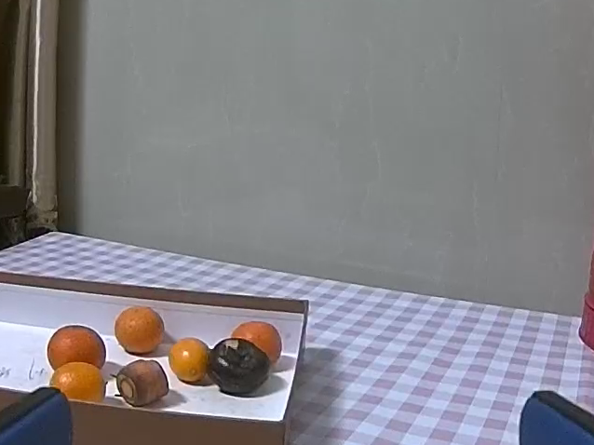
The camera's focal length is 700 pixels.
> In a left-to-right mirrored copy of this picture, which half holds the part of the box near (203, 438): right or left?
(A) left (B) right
B
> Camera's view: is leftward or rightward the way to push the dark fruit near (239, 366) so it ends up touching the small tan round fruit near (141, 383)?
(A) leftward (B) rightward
A
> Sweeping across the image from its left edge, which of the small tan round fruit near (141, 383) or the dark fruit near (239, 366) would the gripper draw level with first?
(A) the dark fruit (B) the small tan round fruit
B
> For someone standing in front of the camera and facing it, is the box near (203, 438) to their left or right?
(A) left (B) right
B
